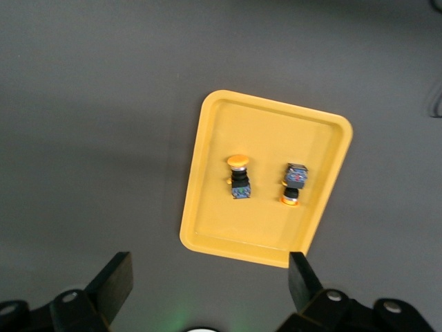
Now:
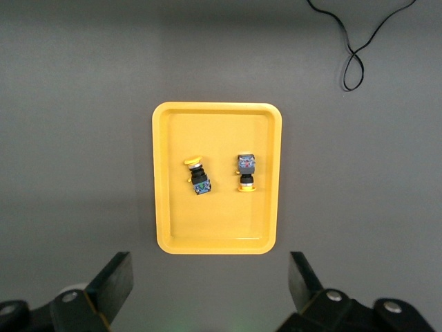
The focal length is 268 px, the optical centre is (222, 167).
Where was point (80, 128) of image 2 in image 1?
[113, 96]
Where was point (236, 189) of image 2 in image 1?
[276, 199]
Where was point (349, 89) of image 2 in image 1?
[438, 116]
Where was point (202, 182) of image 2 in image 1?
[243, 187]
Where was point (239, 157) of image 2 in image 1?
[290, 167]
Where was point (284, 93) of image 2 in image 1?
[360, 105]
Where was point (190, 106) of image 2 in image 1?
[250, 99]
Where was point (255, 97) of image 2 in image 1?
[326, 102]
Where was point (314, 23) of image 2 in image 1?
[426, 26]
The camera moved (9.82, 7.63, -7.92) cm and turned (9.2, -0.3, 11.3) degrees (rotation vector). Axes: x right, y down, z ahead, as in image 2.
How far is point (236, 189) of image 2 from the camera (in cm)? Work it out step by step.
Same point in image 1: (276, 199)
Lens distortion: small
Without the rotation = (276, 199) rotated by (-9.2, 0.3, -11.3) degrees = (289, 232)
Disparity in x = 289 - 236 = 53 px
Pixels from centre = 289 - 222 = 67 px
Depth = (focal length × move right - pixels from centre × move ahead) / disparity = (268 × 9.82 - 67 × (-7.92)) / 53 = (2631.76 - (-530.64)) / 53 = 3162.4 / 53 = 59.7 cm
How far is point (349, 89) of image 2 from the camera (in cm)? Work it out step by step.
Same point in image 1: (438, 116)
Lens distortion: small
Without the rotation = (438, 116) rotated by (-9.2, 0.3, -11.3) degrees = (424, 119)
Disparity in x = 424 - 349 = 75 px
Pixels from centre = 424 - 222 = 202 px
Depth = (focal length × move right - pixels from centre × move ahead) / disparity = (268 × 9.82 - 202 × (-7.92)) / 75 = (2631.76 - (-1599.84)) / 75 = 4231.6 / 75 = 56.4 cm
